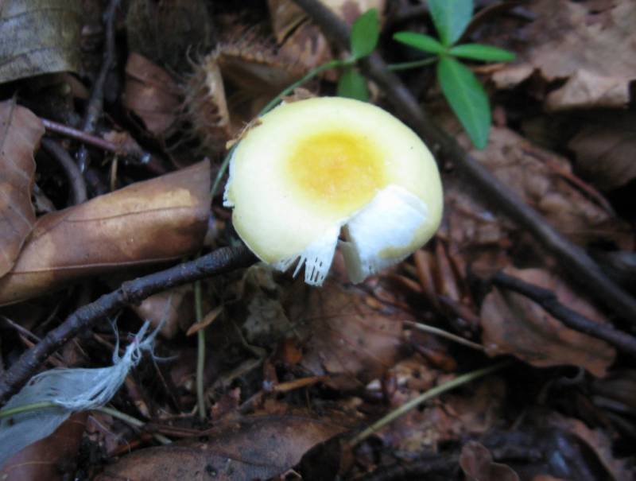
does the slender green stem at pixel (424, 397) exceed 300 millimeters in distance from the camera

no

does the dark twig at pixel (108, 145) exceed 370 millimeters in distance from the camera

no

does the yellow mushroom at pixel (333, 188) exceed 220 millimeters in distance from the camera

no

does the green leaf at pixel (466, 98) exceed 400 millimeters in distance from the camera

no

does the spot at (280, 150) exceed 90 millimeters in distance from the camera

yes

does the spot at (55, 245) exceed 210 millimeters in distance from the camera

no

